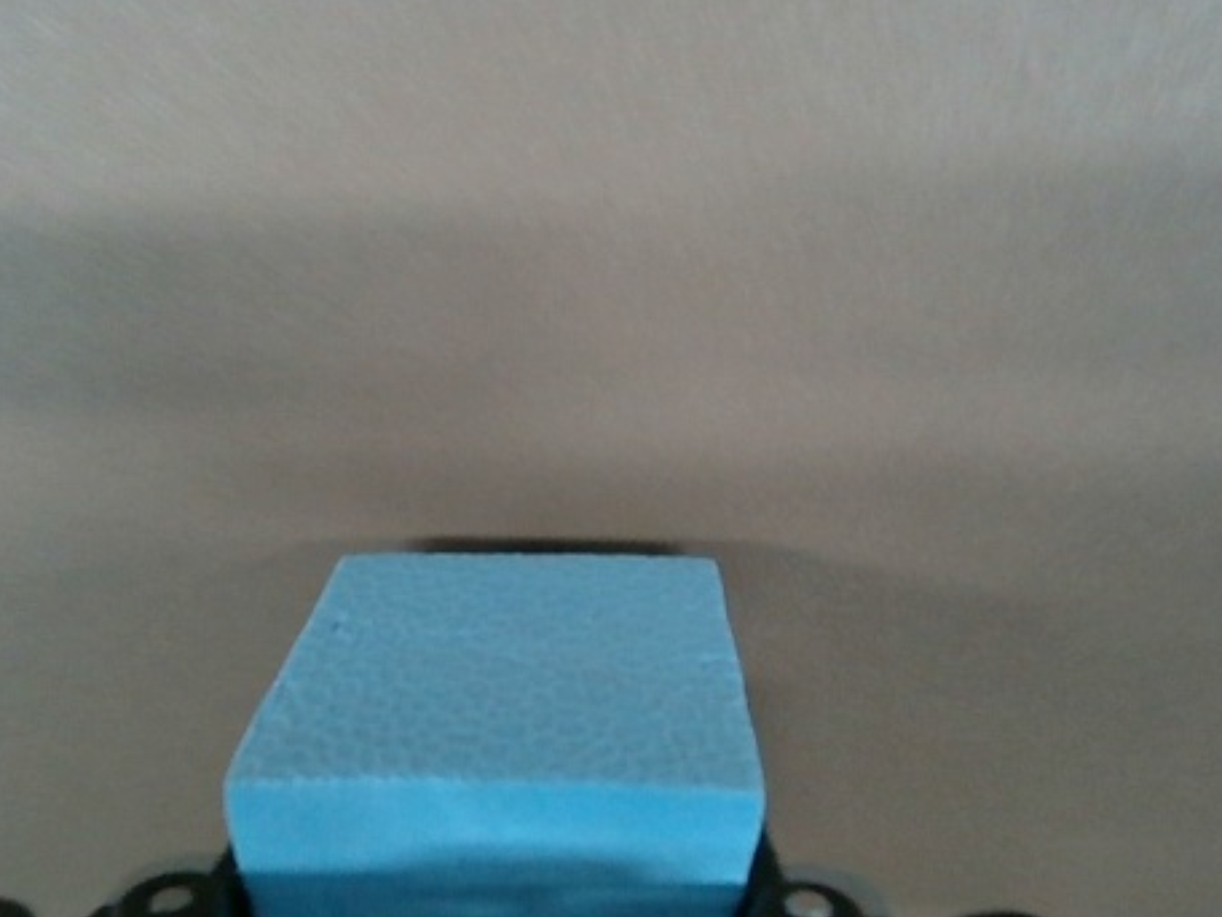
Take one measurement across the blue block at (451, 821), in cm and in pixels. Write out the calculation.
Real size ≈ 6.0 cm
Edge pixels: (229, 821), (762, 821)
Size in the image = 762 − 229 = 533 px
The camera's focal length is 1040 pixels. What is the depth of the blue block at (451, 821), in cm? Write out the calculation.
Depth = focal length × real size / size in the image = 1040 × 6.0 / 533 = 11.7 cm
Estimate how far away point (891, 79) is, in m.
0.138
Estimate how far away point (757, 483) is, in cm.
15.9
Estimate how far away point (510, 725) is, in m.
0.125
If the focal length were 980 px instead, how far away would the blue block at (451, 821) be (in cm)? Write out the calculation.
Depth = focal length × real size / size in the image = 980 × 6.0 / 533 = 11.0 cm
